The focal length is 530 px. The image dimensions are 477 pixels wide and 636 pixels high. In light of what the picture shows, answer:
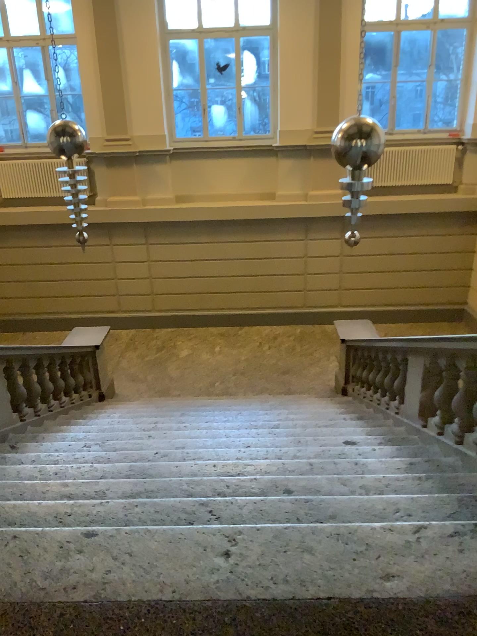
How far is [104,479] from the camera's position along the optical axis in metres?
2.86

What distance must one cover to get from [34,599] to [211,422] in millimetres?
2942

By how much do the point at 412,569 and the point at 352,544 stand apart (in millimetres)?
225

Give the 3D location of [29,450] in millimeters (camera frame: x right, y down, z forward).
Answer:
(-1449, 967, 3672)

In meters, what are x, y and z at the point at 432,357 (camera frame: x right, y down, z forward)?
(1.39, 0.33, 3.75)

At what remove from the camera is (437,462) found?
3.00m

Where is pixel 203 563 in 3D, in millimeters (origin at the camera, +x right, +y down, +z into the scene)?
(-122, 913, 1900)

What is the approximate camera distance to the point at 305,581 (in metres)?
1.82

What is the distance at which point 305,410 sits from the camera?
16.4ft

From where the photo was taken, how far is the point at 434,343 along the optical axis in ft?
11.4

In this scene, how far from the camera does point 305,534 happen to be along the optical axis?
2.06m

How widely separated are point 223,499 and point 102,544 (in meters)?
0.66

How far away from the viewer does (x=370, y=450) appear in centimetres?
340

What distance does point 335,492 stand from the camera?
254 cm

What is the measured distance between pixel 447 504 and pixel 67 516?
5.47ft

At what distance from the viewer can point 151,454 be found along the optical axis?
11.4ft
